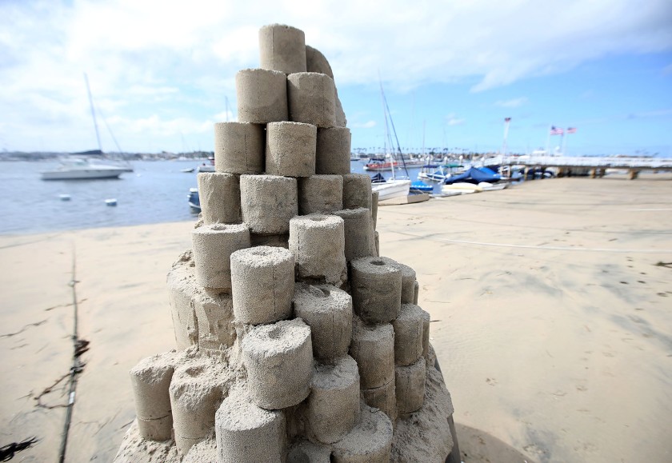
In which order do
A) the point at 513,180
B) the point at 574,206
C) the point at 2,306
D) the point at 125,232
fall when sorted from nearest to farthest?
the point at 2,306
the point at 125,232
the point at 574,206
the point at 513,180

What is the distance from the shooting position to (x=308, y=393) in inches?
81.7

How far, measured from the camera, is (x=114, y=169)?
46.4 meters

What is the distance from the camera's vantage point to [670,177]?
95.2 ft

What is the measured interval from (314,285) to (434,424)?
1.63m

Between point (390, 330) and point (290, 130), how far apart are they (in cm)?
182

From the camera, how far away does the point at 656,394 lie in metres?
4.12

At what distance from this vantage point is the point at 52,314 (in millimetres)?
6781

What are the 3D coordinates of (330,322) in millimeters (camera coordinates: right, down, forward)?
(-36, 634, 2242)

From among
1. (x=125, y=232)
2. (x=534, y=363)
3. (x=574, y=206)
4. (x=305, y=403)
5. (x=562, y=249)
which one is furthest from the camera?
(x=574, y=206)

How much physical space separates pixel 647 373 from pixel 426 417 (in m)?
3.93

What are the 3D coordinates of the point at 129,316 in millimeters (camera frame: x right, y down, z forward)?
(-4263, 1748, 6648)

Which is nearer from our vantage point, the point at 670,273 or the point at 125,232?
the point at 670,273

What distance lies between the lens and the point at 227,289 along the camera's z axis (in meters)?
2.56

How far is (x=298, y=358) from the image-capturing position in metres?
1.96

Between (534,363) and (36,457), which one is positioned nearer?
(36,457)

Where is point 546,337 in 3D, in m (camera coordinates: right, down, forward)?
(3.50, 1.77, 5.38)

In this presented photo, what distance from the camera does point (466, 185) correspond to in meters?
28.5

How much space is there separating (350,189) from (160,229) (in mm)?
14307

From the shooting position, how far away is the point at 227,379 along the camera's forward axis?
2330 mm

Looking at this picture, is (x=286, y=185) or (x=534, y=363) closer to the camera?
(x=286, y=185)

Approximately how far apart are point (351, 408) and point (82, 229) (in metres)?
20.3

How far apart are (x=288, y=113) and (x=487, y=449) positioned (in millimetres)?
4144
